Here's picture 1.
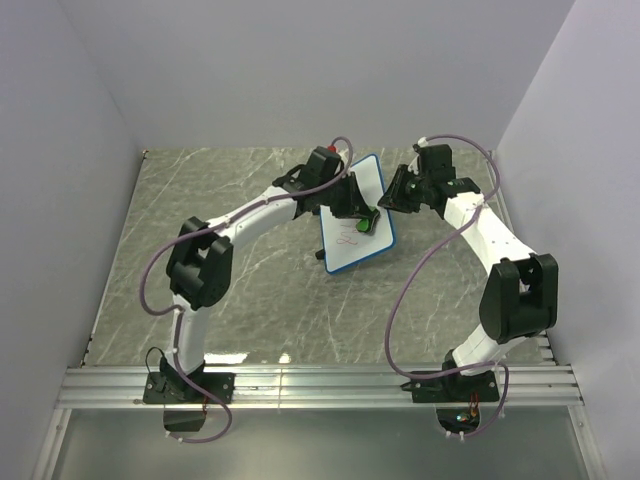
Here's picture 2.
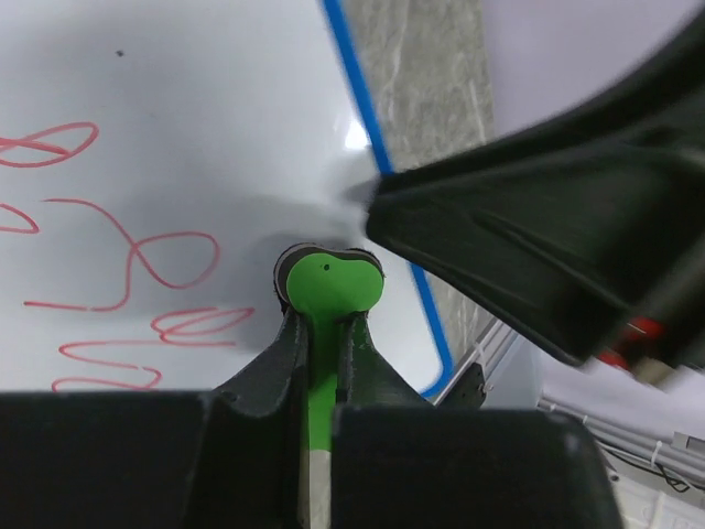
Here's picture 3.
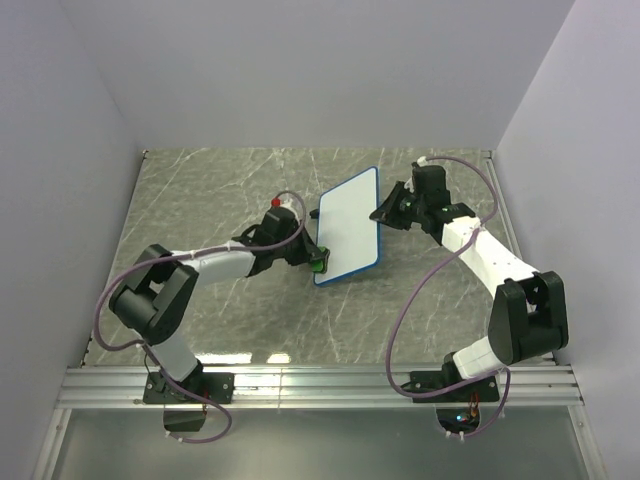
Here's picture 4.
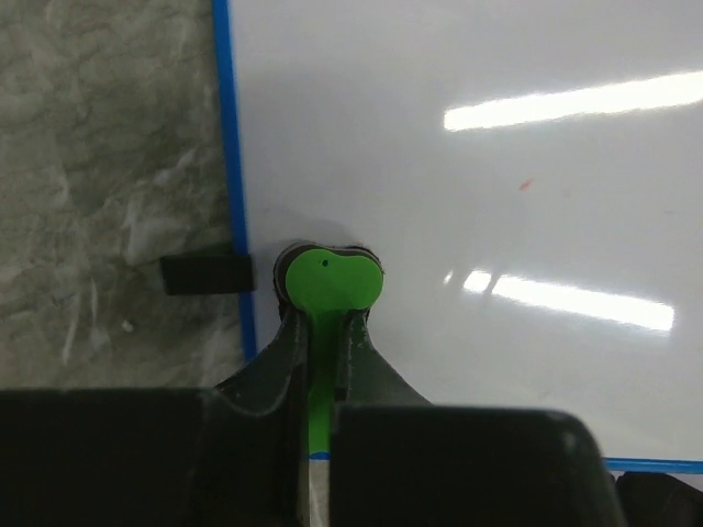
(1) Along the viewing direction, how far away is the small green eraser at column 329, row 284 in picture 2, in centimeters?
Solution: 13.3 cm.
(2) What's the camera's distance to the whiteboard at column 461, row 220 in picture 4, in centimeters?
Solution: 15.9 cm.
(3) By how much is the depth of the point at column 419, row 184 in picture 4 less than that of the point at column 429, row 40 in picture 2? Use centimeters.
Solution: 25.0 cm.
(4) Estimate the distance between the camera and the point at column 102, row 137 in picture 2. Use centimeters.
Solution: 13.5 cm.
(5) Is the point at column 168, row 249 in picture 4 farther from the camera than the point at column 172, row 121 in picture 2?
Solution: Yes.
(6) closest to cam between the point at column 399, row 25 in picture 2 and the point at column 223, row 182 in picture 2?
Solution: The point at column 223, row 182 in picture 2.
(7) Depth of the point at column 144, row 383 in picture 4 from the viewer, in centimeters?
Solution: 16.8 cm.
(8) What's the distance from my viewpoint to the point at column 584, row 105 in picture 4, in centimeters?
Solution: 14.8 cm.
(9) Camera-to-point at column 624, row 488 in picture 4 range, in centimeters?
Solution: 39.3 cm.
